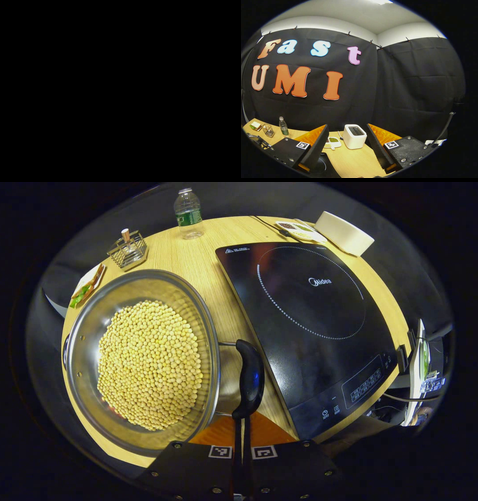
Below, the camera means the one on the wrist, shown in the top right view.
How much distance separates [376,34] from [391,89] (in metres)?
1.97

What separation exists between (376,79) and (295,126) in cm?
101.9

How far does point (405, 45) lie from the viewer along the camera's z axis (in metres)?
0.70

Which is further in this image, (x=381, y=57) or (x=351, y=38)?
(x=381, y=57)

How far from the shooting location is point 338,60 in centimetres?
65.6

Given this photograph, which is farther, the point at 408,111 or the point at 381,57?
the point at 381,57

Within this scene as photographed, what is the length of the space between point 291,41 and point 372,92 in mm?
1082

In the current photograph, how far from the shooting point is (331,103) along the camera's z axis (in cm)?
62.4

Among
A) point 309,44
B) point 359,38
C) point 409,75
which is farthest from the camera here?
point 359,38

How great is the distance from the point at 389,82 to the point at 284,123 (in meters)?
1.04

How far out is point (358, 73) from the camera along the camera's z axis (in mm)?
762

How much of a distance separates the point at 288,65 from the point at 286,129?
57.0 centimetres

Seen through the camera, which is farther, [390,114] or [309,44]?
[390,114]

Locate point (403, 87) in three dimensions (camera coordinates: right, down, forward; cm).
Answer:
(44.0, -2.3, 70.3)

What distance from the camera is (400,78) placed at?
0.74m

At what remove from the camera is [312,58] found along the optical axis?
0.54 m

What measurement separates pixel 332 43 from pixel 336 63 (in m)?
0.28

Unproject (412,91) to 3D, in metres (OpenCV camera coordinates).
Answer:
(0.504, 0.026, 0.625)

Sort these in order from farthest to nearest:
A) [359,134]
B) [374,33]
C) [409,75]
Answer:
1. [374,33]
2. [409,75]
3. [359,134]

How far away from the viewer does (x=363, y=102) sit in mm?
798

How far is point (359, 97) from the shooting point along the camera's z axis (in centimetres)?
77.1

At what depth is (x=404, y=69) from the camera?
2.346 feet

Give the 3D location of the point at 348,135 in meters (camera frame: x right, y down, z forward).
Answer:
(-0.057, 0.342, 0.427)
